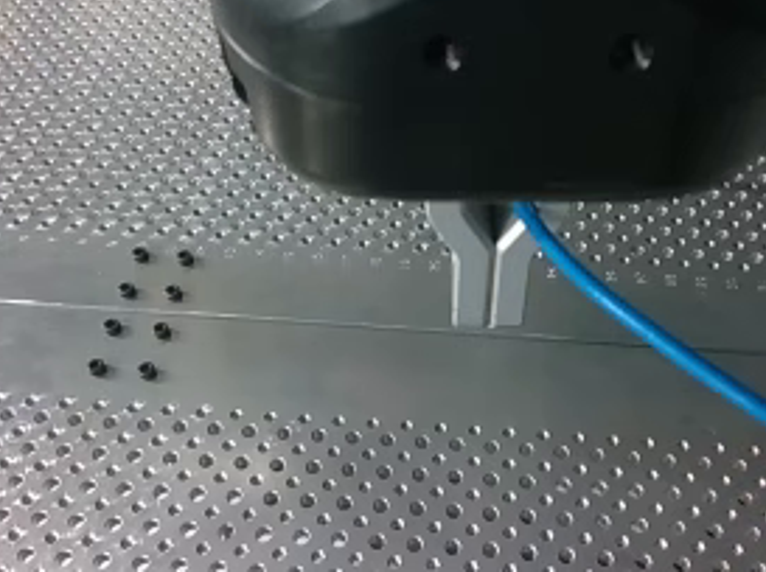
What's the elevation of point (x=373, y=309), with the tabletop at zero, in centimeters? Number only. 0.0
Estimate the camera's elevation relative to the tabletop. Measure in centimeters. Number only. 44.1
